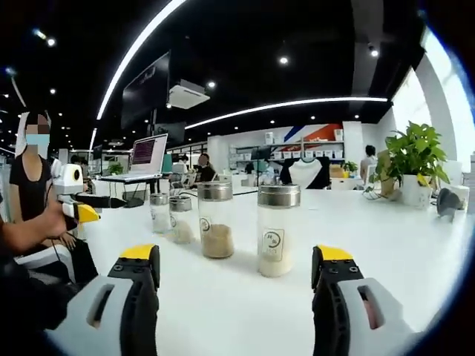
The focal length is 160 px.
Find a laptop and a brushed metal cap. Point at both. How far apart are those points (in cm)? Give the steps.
Laptop: pixel (149, 150), depth ≈ 84.5 cm
Brushed metal cap: pixel (272, 196), depth ≈ 16.6 cm
Offset across the image ≈ 60.1 cm
Depth offset = 84.5 - 16.6 = 67.9 cm
Total distance = √(offset across the image² + depth offset²) = √(60.1² + 67.9²) = 90.7 cm
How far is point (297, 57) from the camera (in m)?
2.045
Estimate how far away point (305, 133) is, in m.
4.681
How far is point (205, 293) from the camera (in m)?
0.140
